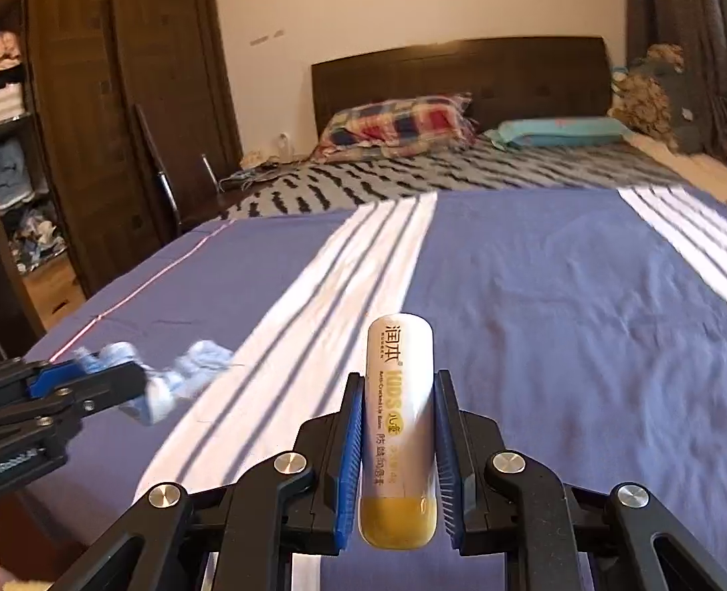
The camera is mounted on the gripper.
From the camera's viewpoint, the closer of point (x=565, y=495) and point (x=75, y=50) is point (x=565, y=495).
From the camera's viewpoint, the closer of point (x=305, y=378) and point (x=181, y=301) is point (x=305, y=378).
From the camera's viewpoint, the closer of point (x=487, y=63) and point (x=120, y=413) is point (x=120, y=413).
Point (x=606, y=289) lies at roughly 0.481 m from the camera.
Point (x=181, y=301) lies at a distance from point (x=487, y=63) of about 1.684 m.
